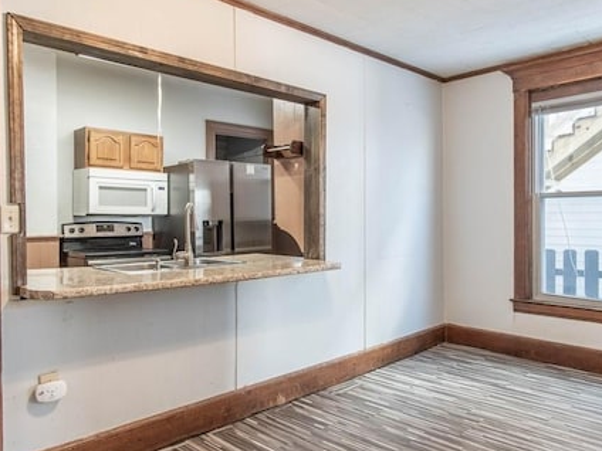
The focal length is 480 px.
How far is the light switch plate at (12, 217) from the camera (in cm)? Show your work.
Opposite edges: (10, 203), (10, 234)
Real size ≈ 13.0 cm
Size in pixels = 234 − 203 = 31 px
Distance = focal length × real size ÷ size in pixels = 480 × 13.0 ÷ 31 = 201.3 cm
